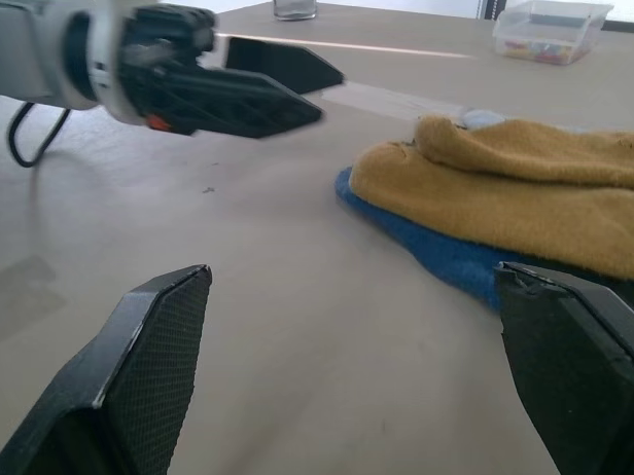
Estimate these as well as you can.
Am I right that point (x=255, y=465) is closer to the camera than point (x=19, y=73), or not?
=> Yes.
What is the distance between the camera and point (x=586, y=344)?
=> Estimated at 6.5 cm.
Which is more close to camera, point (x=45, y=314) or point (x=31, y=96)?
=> Point (x=45, y=314) is closer to the camera.
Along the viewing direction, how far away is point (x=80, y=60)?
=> Point (x=80, y=60) sits about 21.4 cm away.
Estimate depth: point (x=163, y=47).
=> Roughly 20.5 cm from the viewpoint.
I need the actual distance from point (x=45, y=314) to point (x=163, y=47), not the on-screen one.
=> I get 14.6 cm.
